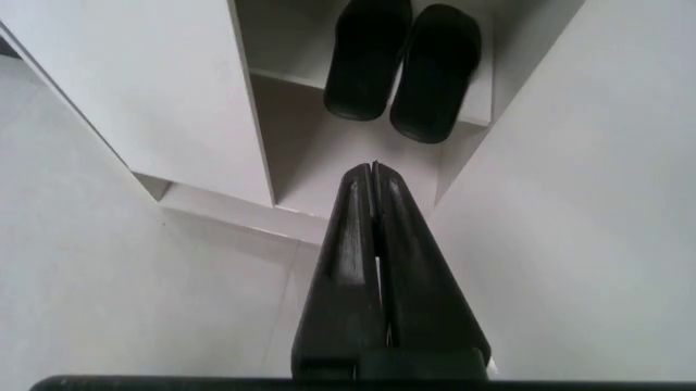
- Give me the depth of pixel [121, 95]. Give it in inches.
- 18.8 inches
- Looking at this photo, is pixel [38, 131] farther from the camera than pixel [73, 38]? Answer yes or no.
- Yes
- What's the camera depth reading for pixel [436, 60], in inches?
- 15.8 inches
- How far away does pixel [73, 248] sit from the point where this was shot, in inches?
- 26.1 inches
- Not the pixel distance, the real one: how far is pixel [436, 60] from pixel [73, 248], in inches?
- 28.2 inches
